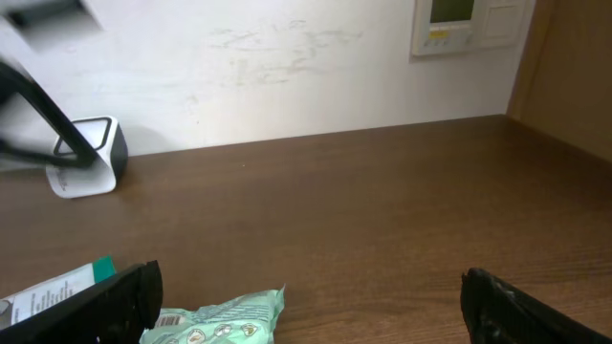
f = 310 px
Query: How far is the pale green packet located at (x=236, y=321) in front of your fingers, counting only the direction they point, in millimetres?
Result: The remaining forward travel before the fingers are even with the pale green packet located at (x=236, y=321) is 85 mm.
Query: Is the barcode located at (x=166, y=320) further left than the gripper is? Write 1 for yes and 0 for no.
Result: 1
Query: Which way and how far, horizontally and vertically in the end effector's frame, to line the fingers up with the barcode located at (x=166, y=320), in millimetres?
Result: The in-plane displacement from the gripper axis to the barcode located at (x=166, y=320) amounts to 110 mm to the left and 140 mm down.
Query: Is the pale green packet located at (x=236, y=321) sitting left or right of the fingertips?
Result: Relative to my fingers, the pale green packet located at (x=236, y=321) is on my left.
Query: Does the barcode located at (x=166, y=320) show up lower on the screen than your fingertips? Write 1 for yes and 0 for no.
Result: 1.
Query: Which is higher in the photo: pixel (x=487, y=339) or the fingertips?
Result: In the photo, the fingertips appear higher than pixel (x=487, y=339).
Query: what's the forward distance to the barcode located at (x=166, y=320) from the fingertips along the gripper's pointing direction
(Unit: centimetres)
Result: The forward offset of the barcode located at (x=166, y=320) from the gripper's fingertips along the gripper's pointing direction is 10.2 cm.
